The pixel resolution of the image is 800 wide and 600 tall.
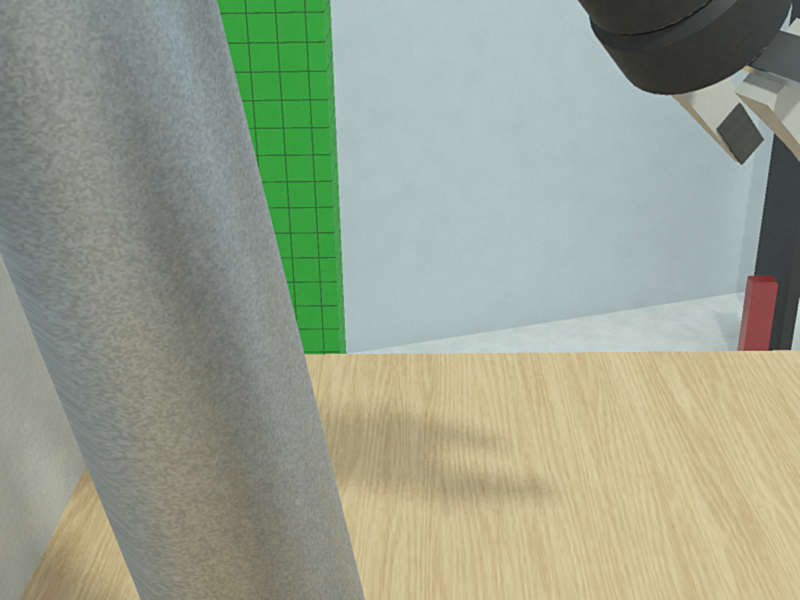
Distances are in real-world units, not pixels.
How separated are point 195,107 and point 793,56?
0.252 metres

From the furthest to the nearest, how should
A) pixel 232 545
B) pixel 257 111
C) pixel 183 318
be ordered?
pixel 257 111, pixel 232 545, pixel 183 318

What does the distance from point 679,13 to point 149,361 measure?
242mm

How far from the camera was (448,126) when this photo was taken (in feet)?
9.024

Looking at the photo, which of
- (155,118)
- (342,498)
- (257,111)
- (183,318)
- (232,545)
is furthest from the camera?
(257,111)

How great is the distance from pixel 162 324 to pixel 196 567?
95mm

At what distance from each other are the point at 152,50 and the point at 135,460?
12.8 centimetres

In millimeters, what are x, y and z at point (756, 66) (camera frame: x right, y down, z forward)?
(144, -94, 423)

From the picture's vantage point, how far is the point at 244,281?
0.311m

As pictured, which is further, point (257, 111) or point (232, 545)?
point (257, 111)

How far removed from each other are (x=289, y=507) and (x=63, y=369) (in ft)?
0.288

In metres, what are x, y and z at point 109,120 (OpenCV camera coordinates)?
(-0.074, -0.046, 0.268)

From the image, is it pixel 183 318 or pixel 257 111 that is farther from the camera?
pixel 257 111

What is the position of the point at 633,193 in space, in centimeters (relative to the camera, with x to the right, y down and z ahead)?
(67.0, -30.6, 300.1)

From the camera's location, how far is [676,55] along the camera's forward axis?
0.415 m

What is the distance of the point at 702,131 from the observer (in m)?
2.982

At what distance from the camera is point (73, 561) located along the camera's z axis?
0.815 meters

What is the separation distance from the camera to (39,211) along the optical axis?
28.0 cm

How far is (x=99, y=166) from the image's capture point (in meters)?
0.272

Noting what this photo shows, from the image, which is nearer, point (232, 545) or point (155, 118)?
point (155, 118)

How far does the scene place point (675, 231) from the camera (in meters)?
3.098

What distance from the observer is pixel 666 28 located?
410mm

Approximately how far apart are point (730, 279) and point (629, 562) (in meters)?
2.587
